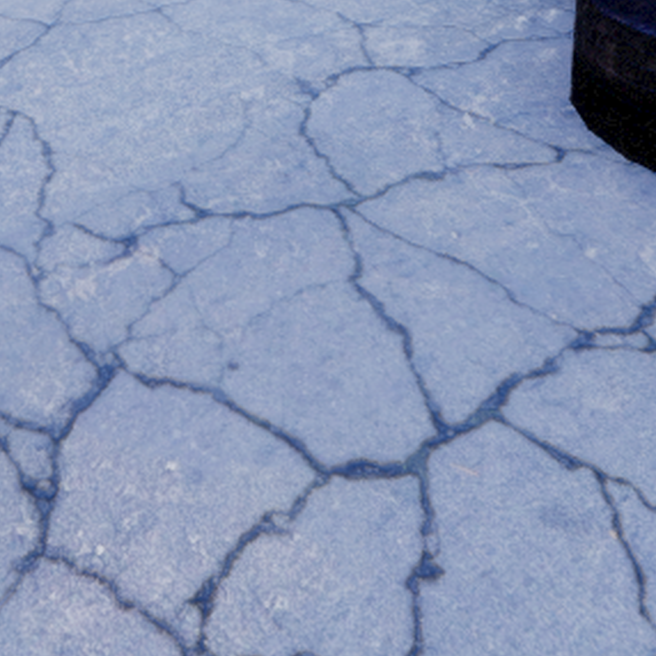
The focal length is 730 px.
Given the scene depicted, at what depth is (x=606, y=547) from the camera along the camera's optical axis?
6.89ft

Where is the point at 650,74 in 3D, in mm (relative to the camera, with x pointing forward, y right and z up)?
(2751, 1178, 952)

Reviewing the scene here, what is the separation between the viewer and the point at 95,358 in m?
2.36

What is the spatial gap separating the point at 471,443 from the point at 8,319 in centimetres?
154

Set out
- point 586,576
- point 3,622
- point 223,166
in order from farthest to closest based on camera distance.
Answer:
point 223,166 > point 586,576 > point 3,622

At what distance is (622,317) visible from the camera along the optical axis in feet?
8.43

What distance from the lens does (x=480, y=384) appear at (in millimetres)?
2379

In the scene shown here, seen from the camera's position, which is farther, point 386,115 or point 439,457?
point 386,115

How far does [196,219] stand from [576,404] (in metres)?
1.44

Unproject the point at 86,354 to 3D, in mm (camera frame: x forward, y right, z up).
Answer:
(2366, -793, -77)

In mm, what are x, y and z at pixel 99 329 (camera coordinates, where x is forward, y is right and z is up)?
(2431, -771, 4)

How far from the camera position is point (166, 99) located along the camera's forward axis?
3278 millimetres

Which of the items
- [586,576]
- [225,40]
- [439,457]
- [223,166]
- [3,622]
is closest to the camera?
[3,622]

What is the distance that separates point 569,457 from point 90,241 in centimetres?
174

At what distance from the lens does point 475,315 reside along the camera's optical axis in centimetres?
255

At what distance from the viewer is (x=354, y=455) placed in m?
2.21

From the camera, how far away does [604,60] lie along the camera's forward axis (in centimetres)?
290

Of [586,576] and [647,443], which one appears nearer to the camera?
[586,576]

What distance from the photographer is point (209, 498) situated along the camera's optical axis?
210 cm

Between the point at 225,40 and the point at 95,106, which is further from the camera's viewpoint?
the point at 225,40

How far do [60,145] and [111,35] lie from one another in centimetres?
98

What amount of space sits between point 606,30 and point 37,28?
2852 mm

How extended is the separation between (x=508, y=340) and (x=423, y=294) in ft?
1.01
